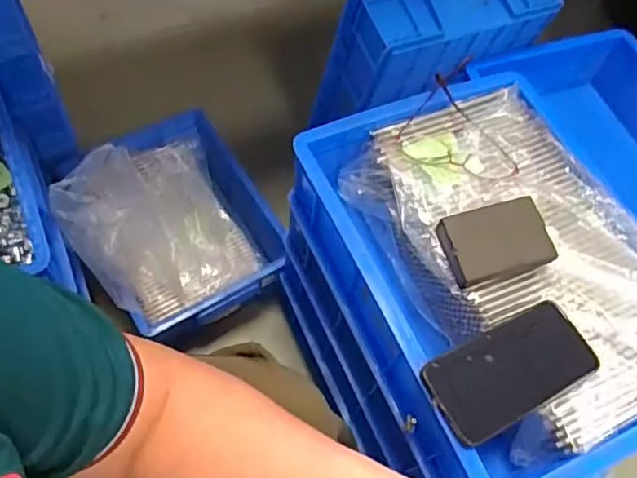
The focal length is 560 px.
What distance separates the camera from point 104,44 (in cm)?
118.2

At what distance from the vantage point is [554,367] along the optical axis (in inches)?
19.78

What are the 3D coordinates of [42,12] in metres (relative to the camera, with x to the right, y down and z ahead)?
(-0.554, -0.454, 1.114)

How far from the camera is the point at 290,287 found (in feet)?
2.782

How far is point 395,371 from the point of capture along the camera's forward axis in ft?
1.842

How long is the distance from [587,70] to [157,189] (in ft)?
2.314

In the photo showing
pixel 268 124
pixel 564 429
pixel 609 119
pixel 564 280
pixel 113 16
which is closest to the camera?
pixel 564 429

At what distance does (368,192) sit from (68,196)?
37.1 cm

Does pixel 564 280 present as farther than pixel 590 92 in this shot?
No

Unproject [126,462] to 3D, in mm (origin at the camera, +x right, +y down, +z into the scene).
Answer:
(-117, 136, 339)

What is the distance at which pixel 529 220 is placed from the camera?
1.830 ft

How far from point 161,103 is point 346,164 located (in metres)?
0.749

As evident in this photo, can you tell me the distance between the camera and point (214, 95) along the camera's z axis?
127.5 cm

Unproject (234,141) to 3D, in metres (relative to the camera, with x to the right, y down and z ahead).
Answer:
(-0.205, -0.238, 1.364)

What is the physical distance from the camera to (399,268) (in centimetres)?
63.6

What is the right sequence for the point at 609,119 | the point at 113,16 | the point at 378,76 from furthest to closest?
the point at 113,16 > the point at 609,119 > the point at 378,76

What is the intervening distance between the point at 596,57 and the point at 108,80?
3.117 ft

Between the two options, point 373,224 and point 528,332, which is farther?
point 373,224

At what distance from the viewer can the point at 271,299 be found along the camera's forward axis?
935 millimetres

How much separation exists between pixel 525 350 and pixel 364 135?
28.6 centimetres

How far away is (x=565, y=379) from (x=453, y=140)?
27.0cm

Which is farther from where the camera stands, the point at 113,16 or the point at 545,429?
the point at 113,16

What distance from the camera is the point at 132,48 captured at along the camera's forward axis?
1.182 meters
